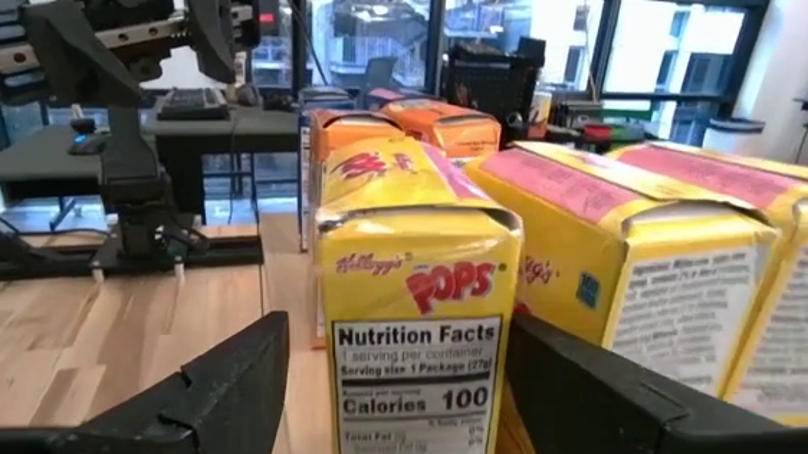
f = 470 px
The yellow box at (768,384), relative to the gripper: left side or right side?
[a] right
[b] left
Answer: a
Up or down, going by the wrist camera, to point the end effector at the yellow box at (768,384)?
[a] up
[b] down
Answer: b
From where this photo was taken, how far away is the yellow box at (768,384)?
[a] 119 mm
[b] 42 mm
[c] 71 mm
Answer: a
